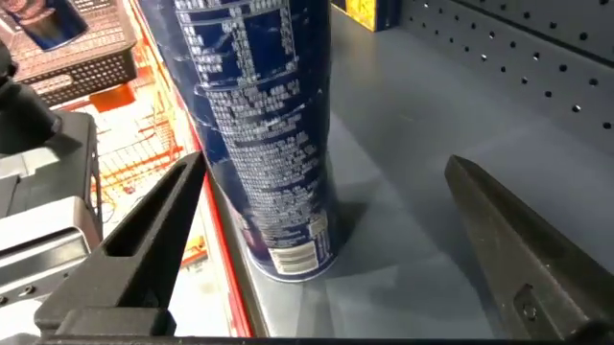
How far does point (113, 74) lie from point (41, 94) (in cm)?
13.1

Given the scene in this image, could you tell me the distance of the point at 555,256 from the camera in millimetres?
73

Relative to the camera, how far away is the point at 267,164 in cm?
12.7

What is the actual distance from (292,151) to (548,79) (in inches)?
10.99

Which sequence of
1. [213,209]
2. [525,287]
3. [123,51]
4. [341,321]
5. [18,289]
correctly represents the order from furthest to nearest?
1. [123,51]
2. [18,289]
3. [213,209]
4. [341,321]
5. [525,287]

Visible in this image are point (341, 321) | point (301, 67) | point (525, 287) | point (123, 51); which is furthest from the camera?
point (123, 51)

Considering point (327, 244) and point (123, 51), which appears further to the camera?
point (123, 51)

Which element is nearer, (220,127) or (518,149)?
(220,127)

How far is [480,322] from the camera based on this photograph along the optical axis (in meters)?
0.170

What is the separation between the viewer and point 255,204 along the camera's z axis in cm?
14.4

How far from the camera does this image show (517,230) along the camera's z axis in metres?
0.081

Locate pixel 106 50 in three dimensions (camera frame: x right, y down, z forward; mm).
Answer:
(-381, -229, 603)

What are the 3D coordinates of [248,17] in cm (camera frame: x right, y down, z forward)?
(-1.6, -4.2, 8.7)

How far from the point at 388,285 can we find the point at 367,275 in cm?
1.3

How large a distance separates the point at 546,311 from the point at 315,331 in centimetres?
12.8

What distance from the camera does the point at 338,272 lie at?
0.196 meters

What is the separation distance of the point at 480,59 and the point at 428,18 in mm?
88

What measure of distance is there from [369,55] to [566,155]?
0.225 metres

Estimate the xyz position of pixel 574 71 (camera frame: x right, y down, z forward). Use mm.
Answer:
(221, -81, 261)

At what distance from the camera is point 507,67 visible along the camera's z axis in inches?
12.20

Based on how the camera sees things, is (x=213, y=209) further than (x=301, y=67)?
Yes

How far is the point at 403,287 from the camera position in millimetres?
186

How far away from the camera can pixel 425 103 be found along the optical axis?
0.307m
